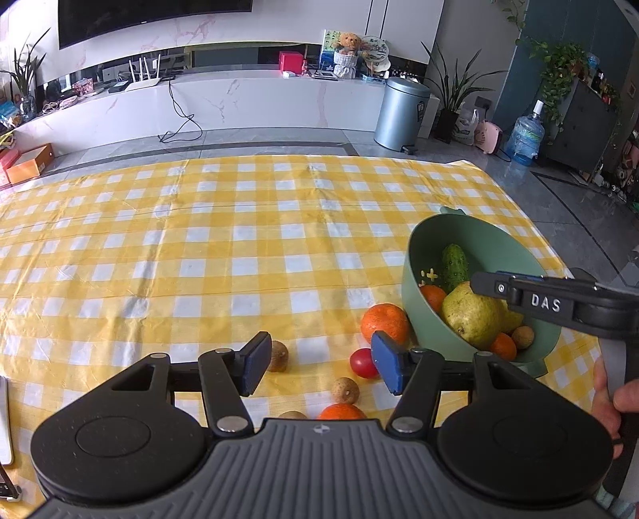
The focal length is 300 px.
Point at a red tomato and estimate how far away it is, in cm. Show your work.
Pixel: (364, 363)
Edge pixels: (357, 349), (367, 379)
Size in the image = sqrt((367 - 357)^2 + (379 - 349)^2) = 32 px
Physical size ≈ 2.8 cm
Depth = focal length * physical size / size in the image = 300 * 2.8 / 32 = 26.2 cm
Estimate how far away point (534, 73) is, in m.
1.602
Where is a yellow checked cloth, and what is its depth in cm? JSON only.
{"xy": [200, 260], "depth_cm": 33.0}
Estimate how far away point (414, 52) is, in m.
1.514
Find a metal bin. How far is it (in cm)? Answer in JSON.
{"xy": [401, 114], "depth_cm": 139.0}
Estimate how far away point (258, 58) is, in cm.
145.1
